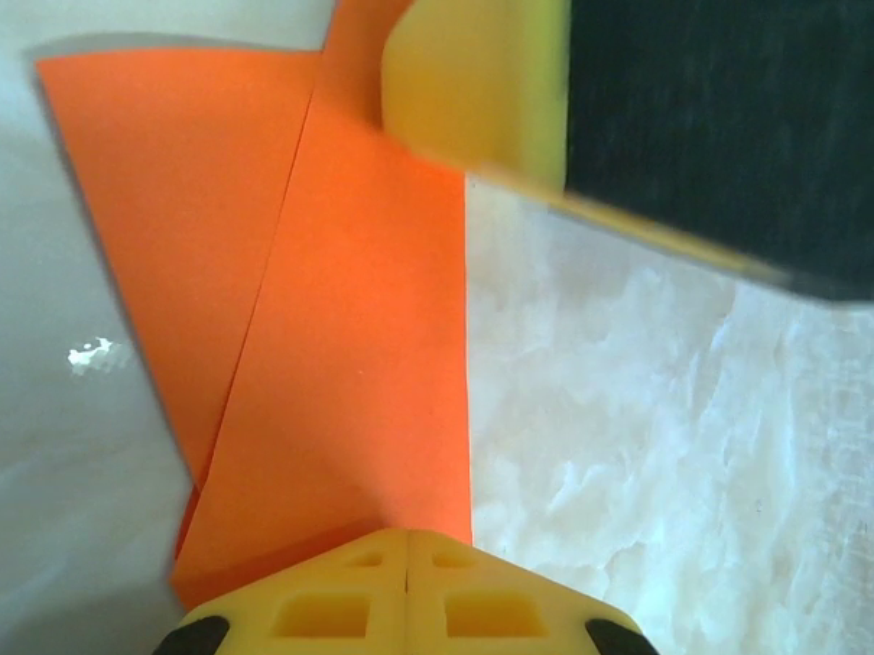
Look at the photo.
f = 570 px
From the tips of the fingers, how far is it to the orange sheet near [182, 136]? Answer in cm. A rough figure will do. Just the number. 7
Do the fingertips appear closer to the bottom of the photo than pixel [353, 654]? no
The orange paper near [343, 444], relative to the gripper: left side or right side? left
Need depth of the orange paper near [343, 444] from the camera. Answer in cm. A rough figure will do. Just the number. 9
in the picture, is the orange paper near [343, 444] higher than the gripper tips yes
